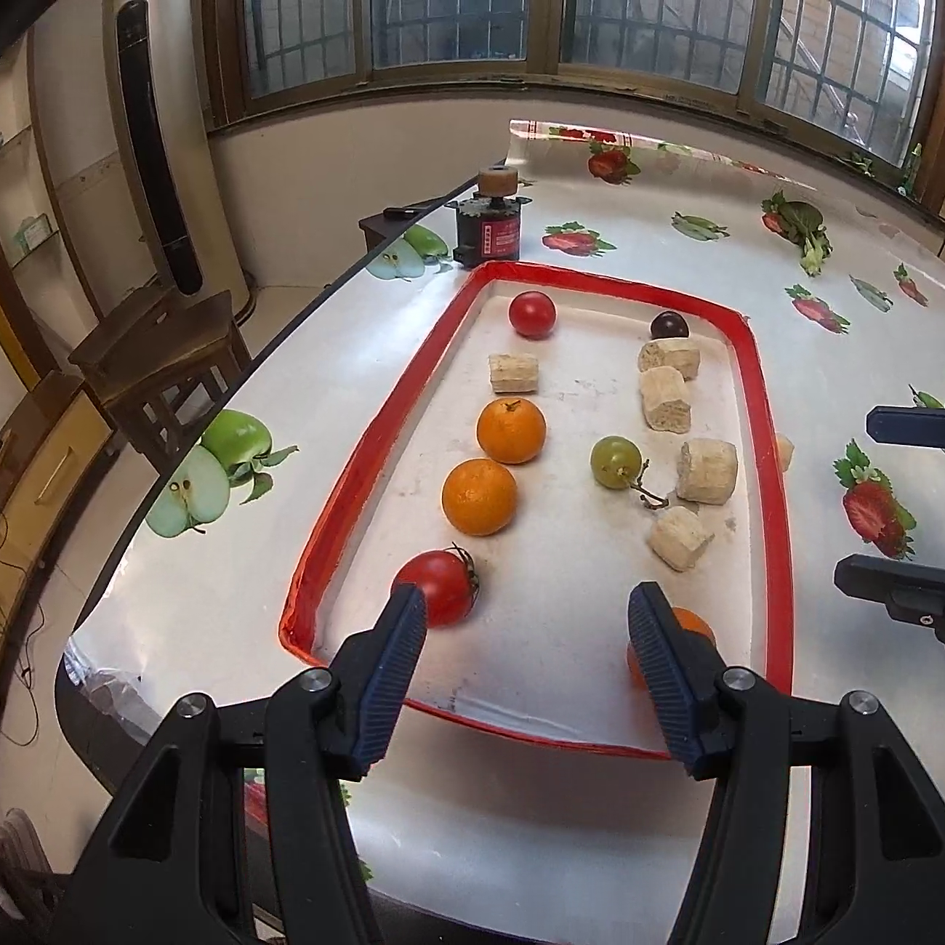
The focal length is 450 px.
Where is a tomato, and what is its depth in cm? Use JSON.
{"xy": [445, 578], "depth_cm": 16.8}
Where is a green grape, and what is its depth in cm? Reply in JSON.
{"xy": [615, 461], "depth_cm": 21.5}
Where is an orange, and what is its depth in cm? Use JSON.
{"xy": [477, 496], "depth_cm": 19.2}
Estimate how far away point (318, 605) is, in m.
0.174
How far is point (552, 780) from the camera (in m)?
0.146
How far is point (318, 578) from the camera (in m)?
0.174
